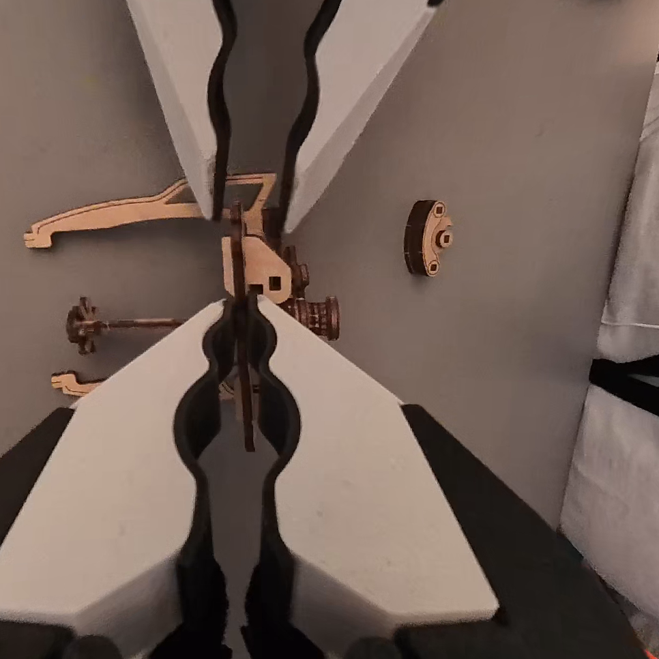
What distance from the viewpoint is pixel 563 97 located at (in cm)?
28.8

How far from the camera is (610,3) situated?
0.958 feet

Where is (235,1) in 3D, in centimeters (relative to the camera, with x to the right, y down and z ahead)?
(-3.3, -10.7, 18.3)

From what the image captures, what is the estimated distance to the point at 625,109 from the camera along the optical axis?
319 mm

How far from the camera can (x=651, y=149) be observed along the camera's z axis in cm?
32.7

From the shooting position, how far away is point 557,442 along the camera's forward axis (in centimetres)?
35.7

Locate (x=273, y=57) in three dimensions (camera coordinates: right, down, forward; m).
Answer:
(-0.022, -0.094, 0.195)

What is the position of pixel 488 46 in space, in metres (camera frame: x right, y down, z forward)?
(0.063, -0.119, 0.253)

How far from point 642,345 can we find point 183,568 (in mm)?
321

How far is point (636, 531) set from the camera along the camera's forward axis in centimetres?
32.6

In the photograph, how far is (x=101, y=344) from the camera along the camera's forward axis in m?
0.178

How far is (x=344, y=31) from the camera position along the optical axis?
0.126 metres

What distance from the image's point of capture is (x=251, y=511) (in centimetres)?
23.1
